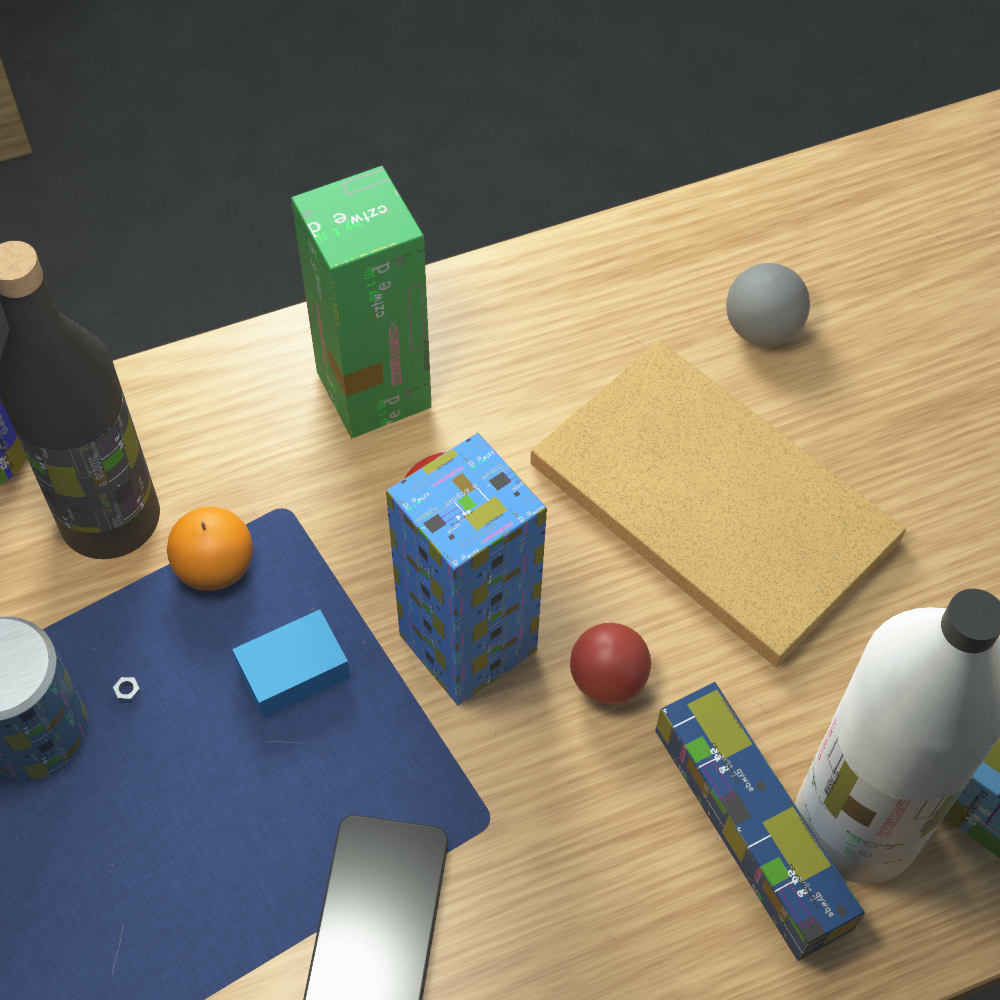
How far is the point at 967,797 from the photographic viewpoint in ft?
3.533

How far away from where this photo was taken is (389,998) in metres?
1.045

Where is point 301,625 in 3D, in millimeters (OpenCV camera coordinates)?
(-140, 89, 1159)

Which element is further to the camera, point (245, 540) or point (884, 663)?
point (245, 540)

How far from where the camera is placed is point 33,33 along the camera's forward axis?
8.969 feet

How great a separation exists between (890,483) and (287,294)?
138.3cm

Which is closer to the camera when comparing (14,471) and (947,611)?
(947,611)

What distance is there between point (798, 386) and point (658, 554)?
0.674 feet

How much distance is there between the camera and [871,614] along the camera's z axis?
1200mm

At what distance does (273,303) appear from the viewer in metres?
2.450

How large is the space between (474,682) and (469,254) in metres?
0.400

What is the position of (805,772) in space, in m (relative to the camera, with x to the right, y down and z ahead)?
(0.212, 0.189, 1.136)

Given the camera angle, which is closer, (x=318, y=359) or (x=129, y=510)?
(x=129, y=510)

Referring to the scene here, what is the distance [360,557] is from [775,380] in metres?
0.362

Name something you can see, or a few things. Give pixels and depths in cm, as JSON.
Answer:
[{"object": "box", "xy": [718, 501], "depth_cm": 122.4}, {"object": "bottle", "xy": [71, 418], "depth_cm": 106.1}]

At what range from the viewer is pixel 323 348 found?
123.4cm

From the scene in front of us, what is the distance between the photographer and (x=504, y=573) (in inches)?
40.90

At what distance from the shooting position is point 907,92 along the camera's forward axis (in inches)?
105.72
